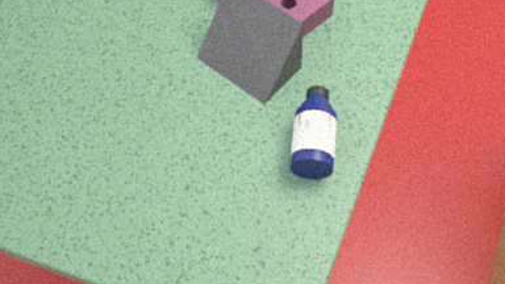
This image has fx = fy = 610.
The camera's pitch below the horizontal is 59°.
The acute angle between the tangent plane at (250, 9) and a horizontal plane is 48°.
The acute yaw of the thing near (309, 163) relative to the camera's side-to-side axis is 83°.
